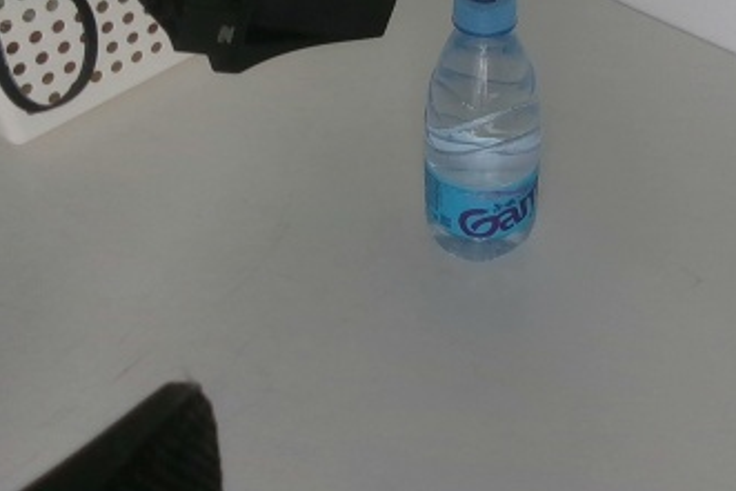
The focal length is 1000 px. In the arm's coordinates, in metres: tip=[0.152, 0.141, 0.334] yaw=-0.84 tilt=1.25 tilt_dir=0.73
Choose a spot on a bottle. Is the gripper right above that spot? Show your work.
Bottle: at (483, 116)
Where the gripper would land: below the image
Error right in the image ≈ -0.001 m
Error up in the image ≈ 0.348 m
Image right, in the arm's axes = (cos(yaw), sin(yaw)) = (cos(-0.84), sin(-0.84)) = (0.667, -0.745)
Image up, in the arm's axes = (-sin(yaw), cos(yaw)) = (0.745, 0.667)
Move = error right × image right + error up × image up = -0.001 × (0.667, -0.745) + 0.348 × (0.745, 0.667) = (0.259, 0.233) m
Goal = tip + move = (0.152, 0.141) + (0.259, 0.233) = (0.411, 0.374) m
Length of the move = √(0.259² + 0.233²) = 0.348 m
Lined up (within 0.02 m)? 0.348 ≥ 0.02, so no
